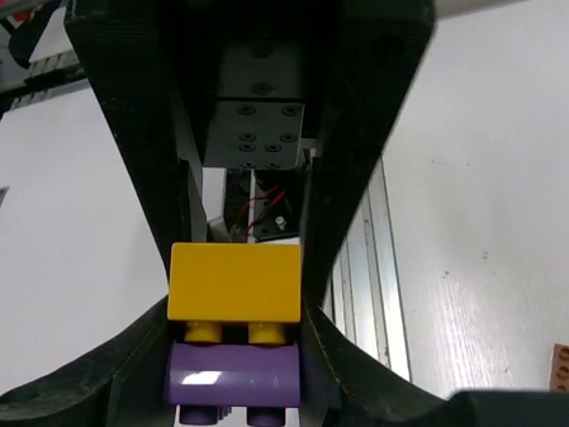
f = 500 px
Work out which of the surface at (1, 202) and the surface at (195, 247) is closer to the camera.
The surface at (195, 247)
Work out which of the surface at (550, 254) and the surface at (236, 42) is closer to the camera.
The surface at (236, 42)
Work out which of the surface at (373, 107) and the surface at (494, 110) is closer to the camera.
The surface at (373, 107)
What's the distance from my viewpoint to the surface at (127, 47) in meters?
0.121 m
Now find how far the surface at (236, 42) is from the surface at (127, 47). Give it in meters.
0.032 m
